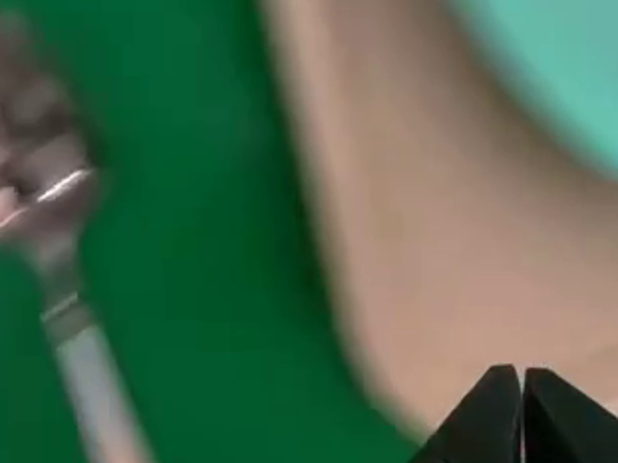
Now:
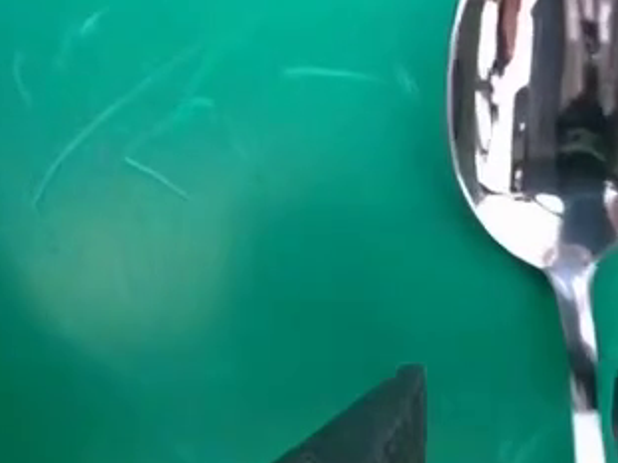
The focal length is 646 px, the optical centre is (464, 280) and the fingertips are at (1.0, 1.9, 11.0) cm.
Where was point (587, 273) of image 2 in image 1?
[68, 239]
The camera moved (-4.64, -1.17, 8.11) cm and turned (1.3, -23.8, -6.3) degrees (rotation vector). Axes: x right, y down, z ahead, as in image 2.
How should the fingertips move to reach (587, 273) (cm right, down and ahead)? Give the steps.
In image 1: (68, 239)
Lens distortion: small
Corrected for the turn = (68, 239) rotated by (-1.3, 23.8, 6.3) degrees = (381, 235)
Shift in x = 381 - 587 = -206 px
Pixels from centre = 381 - 464 = -83 px
Depth = (focal length * move right - pixels from centre * move ahead) / shift = (646 * (-4.64) - (-83) * 8.11) / (-206) = (-2997.44 - (-673.13)) / (-206) = -2324.31 / (-206) = 11.3 cm
Right of the camera = (x - centre x) * depth / focal length = (587 - 464) * 11.3 / 646 = 2.2 cm
Down from the camera = (y - centre y) * depth / focal length = (273 - 280) * 11.3 / 646 = -0.1 cm
Offset = (right, down, depth) - fingertips = (2.2, -0.1, 11.3) - (1.0, 1.9, 11.0) = (1.2, -2.0, 0.3) cm
Is that point where the fingertips would close? maybe
